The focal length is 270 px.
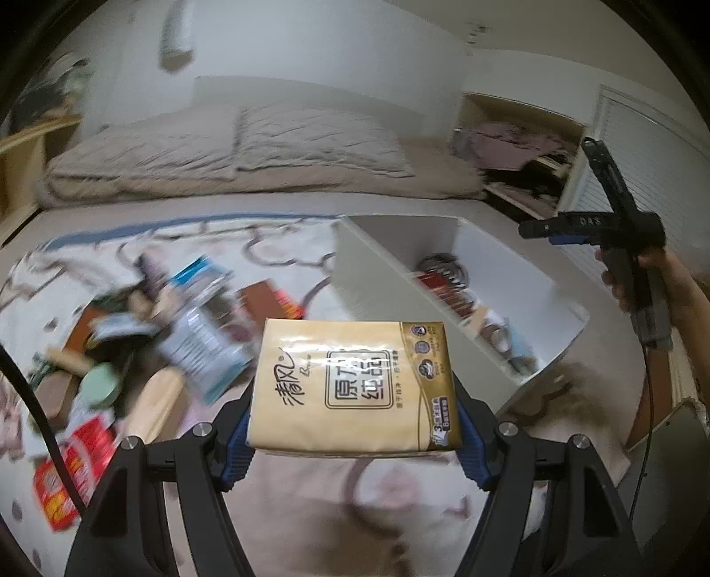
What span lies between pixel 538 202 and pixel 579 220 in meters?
1.215

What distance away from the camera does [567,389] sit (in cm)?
31.8

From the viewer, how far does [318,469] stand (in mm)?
199

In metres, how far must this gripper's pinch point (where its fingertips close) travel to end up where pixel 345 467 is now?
0.128

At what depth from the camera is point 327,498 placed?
0.179m

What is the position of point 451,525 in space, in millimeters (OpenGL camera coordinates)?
(84, -188, -164)

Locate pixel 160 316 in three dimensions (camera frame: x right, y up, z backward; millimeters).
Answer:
(-194, -12, -226)

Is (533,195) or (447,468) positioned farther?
(533,195)

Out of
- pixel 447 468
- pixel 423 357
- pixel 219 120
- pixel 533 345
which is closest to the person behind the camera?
pixel 423 357

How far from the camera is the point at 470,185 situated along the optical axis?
45.97 inches

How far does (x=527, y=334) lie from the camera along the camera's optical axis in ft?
1.296

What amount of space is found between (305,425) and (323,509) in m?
0.153

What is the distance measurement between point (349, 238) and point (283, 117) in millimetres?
786

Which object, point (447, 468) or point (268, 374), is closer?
point (268, 374)

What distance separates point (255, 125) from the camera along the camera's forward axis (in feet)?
2.483

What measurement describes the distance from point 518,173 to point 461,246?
1.138m

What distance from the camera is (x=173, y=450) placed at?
0.204 feet

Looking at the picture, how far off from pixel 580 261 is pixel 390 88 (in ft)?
3.951

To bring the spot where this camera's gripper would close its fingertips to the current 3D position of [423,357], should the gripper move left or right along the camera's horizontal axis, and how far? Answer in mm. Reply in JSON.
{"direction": "right", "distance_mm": 26}

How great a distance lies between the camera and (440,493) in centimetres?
19.2

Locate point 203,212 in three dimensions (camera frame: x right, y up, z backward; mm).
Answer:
(-375, 231, -586)

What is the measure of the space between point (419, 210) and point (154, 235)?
79.3 centimetres

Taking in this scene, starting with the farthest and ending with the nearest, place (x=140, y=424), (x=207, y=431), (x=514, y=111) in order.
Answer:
(x=514, y=111) → (x=140, y=424) → (x=207, y=431)

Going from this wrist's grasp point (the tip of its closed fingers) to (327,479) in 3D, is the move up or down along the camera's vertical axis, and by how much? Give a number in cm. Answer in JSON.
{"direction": "down", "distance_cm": 11.0}

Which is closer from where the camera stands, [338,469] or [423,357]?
[423,357]

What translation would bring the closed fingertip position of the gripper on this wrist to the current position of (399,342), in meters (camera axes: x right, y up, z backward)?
(0.017, 0.021, 0.031)

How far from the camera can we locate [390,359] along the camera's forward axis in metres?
0.095
